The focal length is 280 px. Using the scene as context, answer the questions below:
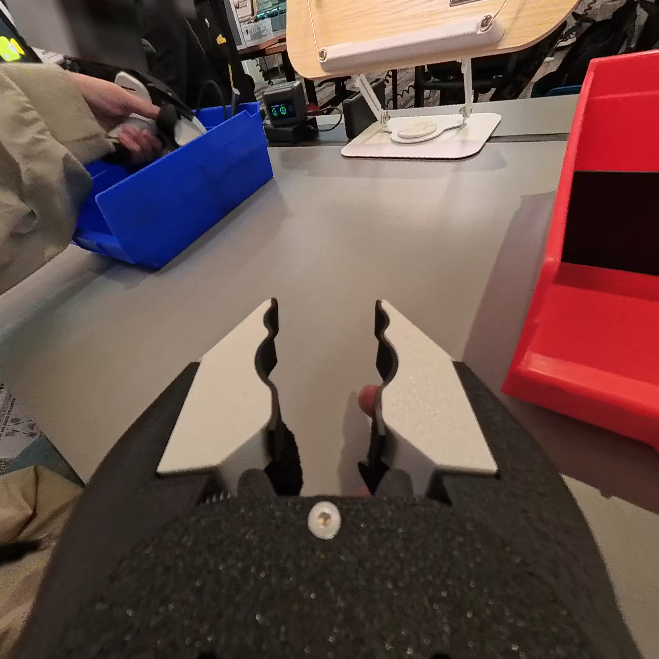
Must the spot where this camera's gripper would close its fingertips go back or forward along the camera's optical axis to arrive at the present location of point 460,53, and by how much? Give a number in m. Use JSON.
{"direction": "forward", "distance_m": 0.152}

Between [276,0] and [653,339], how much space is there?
23.225 feet

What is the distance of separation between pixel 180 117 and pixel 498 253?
0.48 meters

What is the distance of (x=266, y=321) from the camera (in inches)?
4.48

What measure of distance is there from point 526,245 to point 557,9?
0.742ft

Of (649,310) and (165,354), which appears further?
(165,354)

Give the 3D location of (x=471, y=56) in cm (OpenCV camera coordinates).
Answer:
(15.6, -30.0, 30.4)

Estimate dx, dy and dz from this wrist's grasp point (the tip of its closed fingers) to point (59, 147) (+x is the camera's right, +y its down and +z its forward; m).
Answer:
(-0.302, -0.189, 0.158)

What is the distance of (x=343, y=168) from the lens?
17.69 inches

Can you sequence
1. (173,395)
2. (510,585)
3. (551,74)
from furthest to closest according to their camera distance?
(551,74), (173,395), (510,585)

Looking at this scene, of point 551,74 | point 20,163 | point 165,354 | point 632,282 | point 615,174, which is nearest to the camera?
point 615,174

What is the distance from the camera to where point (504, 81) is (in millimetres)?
1322

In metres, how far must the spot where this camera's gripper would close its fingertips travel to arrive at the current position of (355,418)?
0.09

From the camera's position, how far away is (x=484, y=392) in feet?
0.26

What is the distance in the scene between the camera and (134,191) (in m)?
0.31

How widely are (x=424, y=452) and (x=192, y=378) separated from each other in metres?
0.07

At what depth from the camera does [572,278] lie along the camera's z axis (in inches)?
8.61

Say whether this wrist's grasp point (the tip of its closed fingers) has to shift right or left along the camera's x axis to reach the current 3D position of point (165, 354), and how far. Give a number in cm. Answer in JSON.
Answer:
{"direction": "left", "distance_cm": 15.6}

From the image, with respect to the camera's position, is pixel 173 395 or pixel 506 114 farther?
pixel 506 114

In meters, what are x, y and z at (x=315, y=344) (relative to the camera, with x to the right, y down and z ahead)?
(-0.012, 0.012, 0.236)

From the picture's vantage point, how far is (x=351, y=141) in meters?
0.51

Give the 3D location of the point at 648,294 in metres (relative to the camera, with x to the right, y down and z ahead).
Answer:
(0.227, -0.025, 0.196)

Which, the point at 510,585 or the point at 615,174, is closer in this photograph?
the point at 510,585

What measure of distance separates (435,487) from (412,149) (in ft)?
1.62

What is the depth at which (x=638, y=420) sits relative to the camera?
11.6 cm

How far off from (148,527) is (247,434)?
0.079ft

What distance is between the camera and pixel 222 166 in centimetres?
39.3
